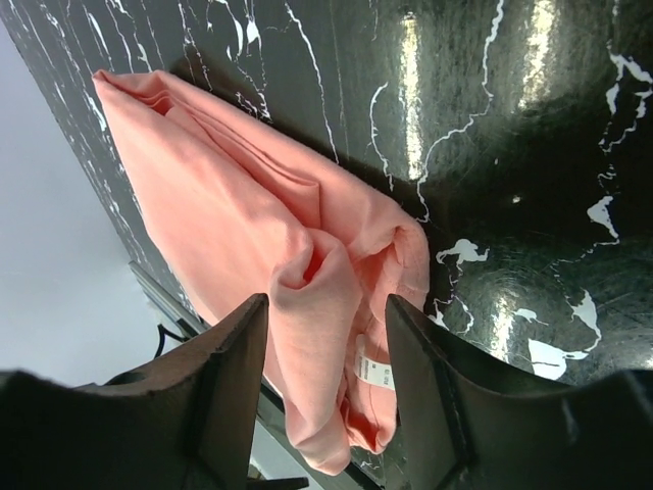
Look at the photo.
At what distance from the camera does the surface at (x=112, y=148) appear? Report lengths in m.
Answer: 0.428
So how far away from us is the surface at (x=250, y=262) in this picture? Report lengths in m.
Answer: 0.211
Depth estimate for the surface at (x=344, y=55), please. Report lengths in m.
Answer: 0.138
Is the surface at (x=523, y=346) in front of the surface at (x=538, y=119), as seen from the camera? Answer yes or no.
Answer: no
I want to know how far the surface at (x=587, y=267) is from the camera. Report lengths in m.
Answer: 0.114
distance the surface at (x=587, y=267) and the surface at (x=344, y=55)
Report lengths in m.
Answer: 0.103
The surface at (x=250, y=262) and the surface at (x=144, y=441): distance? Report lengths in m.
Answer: 0.159
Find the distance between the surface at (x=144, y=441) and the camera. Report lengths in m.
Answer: 0.054
